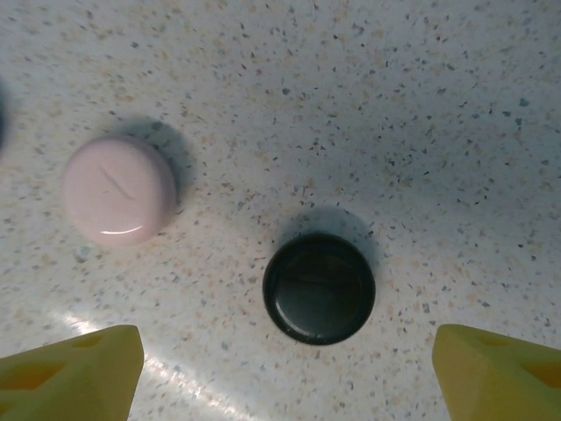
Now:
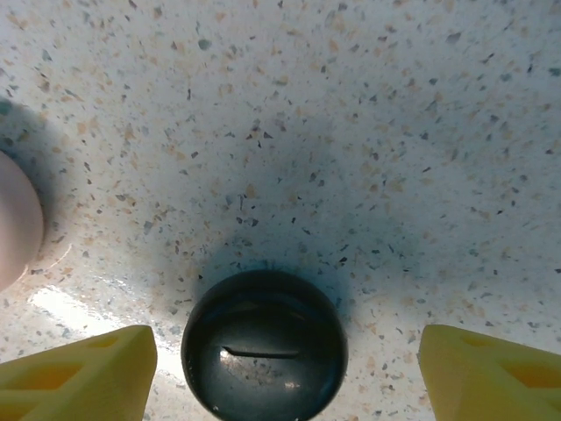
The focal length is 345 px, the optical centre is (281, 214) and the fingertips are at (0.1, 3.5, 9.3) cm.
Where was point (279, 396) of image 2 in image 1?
[328, 308]
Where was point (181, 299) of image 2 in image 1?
[258, 257]
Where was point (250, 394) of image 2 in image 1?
[308, 309]
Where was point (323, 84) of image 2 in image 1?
[359, 117]
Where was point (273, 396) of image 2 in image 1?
[324, 307]
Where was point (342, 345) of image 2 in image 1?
[371, 282]
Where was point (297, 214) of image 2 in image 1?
[340, 200]
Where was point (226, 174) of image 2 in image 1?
[295, 172]
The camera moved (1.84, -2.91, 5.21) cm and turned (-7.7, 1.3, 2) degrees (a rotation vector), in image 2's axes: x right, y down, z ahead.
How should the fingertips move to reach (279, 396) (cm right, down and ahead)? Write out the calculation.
Same point in image 1: (328, 308)
Lens distortion: small
With the camera's turn undone = (328, 308) rotated by (7.7, -1.3, -2) degrees = (321, 258)
Disparity in y = 258 − 396 = -138 px
Pixels from centre = 258 − 214 = 44 px
Depth = (focal length × move down − pixels from centre × move ahead) / disparity = (345 × (-2.91) − 44 × 5.21) / (-138) = (-1003.95 − 229.24) / (-138) = -1233.19 / (-138) = 8.9 cm
Right of the camera = (x − centre x) × depth / focal length = (279 − 281) × 8.9 / 345 = -0.1 cm
Down from the camera = (y − centre y) × depth / focal length = (396 − 214) × 8.9 / 345 = 4.7 cm
Offset = (right, down, depth) − fingertips = (-0.1, 4.7, 8.9) − (0.1, 3.5, 9.3) = (-0.2, 1.2, -0.4) cm
Would closing now pinch that exact spot? maybe
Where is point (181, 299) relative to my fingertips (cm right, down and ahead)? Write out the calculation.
Same point in image 1: (258, 257)
Lens distortion: small
With the camera's turn undone = (258, 257) rotated by (7.7, -1.3, -2) degrees = (251, 211)
Disparity in y = 211 − 299 = -88 px
Pixels from centre = 211 − 214 = -3 px
Depth = (focal length × move down − pixels from centre × move ahead) / disparity = (345 × (-2.91) − (-3) × 5.21) / (-88) = (-1003.95 − (-15.63)) / (-88) = -988.32 / (-88) = 11.2 cm
Right of the camera = (x − centre x) × depth / focal length = (181 − 281) × 11.2 / 345 = -3.2 cm
Down from the camera = (y − centre y) × depth / focal length = (299 − 214) × 11.2 / 345 = 2.8 cm
Offset = (right, down, depth) − fingertips = (-3.2, 2.8, 11.2) − (0.1, 3.5, 9.3) = (-3.3, -0.7, 1.9) cm
Would closing now pinch that exact spot? no
